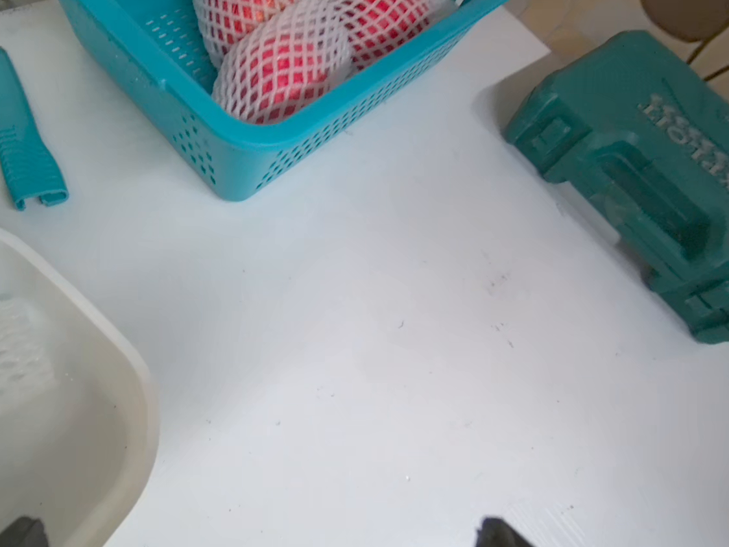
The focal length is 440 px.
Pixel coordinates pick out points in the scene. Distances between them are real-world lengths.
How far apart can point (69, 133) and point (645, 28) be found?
0.59m

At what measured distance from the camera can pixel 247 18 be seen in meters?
0.31

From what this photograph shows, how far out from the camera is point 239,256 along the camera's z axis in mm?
289

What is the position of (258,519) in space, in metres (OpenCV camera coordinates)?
(-0.058, 0.126, 0.226)

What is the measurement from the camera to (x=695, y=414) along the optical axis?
38.7 cm

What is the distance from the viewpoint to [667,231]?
40.7cm

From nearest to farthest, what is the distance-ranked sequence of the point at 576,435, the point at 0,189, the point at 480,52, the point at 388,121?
the point at 0,189, the point at 576,435, the point at 388,121, the point at 480,52

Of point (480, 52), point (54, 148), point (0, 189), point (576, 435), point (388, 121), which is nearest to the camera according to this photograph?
point (0, 189)

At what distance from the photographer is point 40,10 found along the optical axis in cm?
31.0

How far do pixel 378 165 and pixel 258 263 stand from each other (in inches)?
5.50

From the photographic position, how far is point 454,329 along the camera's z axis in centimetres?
33.4

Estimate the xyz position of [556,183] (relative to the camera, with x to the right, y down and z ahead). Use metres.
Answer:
(0.162, -0.074, 0.443)

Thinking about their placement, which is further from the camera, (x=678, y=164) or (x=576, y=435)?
(x=678, y=164)

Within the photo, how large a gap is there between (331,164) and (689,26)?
0.41 metres

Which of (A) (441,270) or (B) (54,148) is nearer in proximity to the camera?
(B) (54,148)

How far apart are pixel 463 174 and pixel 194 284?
0.25 metres

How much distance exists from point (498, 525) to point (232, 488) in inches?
6.87

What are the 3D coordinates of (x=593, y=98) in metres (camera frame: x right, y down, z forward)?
(0.181, -0.134, 0.423)

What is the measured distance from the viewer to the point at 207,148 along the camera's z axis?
0.25m

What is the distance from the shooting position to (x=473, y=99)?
46.1cm

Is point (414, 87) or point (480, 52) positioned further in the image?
point (480, 52)

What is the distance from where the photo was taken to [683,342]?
41.7 centimetres

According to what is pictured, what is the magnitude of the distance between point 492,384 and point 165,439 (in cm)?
22.1
